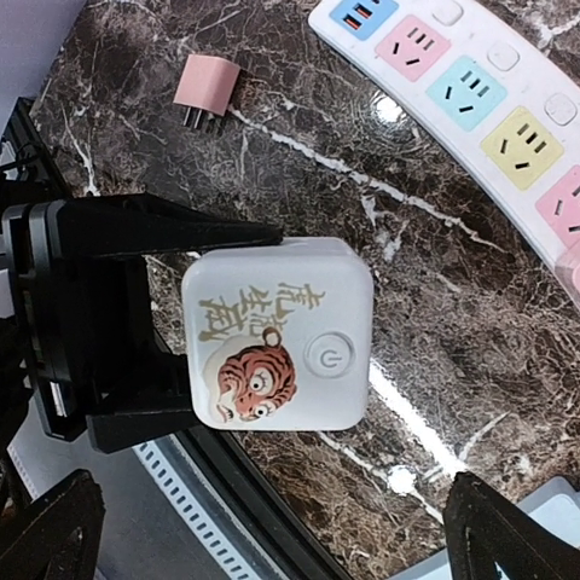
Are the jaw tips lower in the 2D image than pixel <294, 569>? no
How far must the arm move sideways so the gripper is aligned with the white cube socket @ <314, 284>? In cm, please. right by 1.1 centimetres
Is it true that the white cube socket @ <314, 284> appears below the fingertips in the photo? no
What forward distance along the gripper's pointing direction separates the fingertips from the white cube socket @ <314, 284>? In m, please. 0.042 metres
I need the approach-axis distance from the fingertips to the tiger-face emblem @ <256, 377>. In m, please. 0.037 metres
